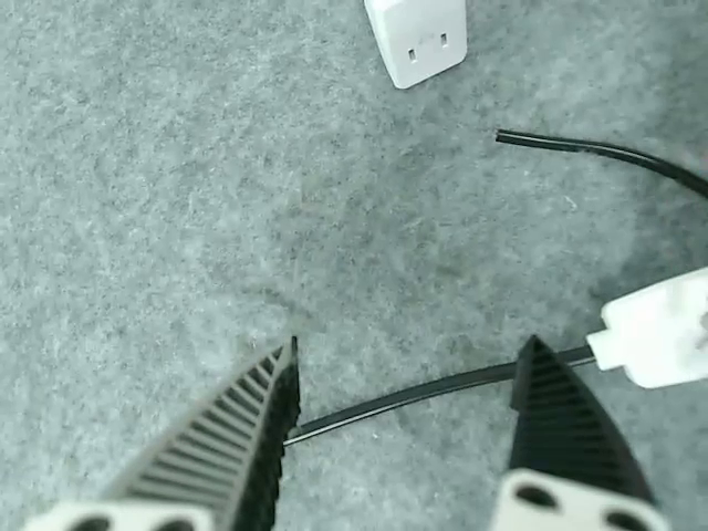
Input: 14cm — is the spot at pixel (480, 303) closer than that to the camera? True or false?
Output: false
Input: 10cm — is the spot at pixel (304, 123) closer than that to the camera? True or false?
Output: false
Input: 30cm — is the spot at pixel (331, 468) closer than that to the camera? True or false?
Output: true
Input: 7cm — is the spot at pixel (528, 318) closer than that to the camera? True or false?
Output: false
Input: 9.6cm — is the spot at pixel (60, 448) closer than that to the camera? True or false?
Output: false
Input: 10cm — is the spot at pixel (93, 62) closer than that to the camera? True or false?
Output: false
